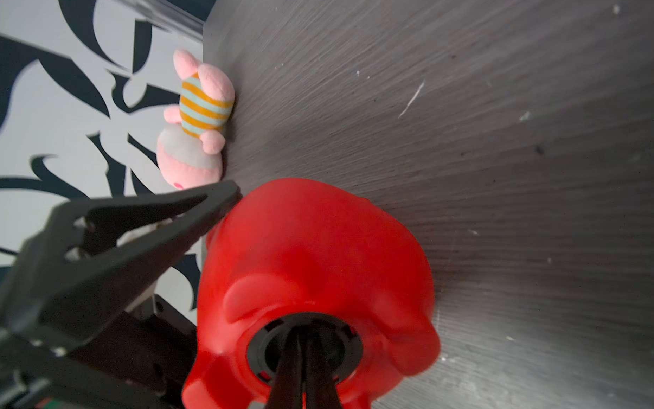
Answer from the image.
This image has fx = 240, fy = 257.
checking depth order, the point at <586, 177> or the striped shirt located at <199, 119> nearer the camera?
the point at <586, 177>
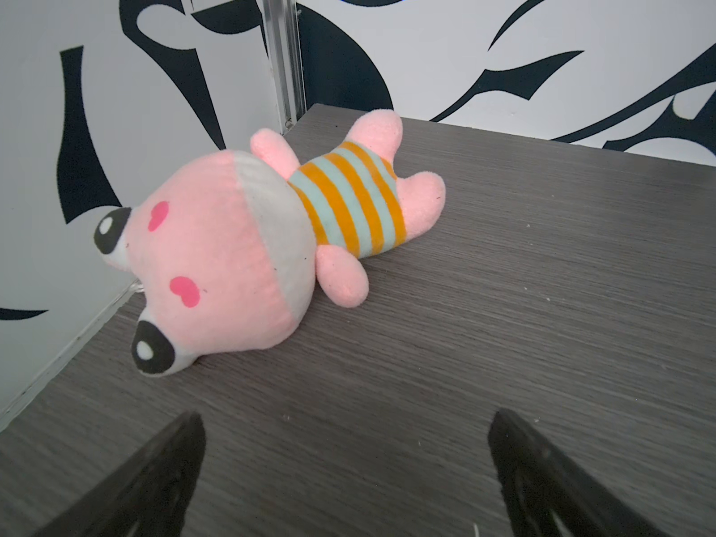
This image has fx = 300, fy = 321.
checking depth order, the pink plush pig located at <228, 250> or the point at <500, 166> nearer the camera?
the pink plush pig located at <228, 250>
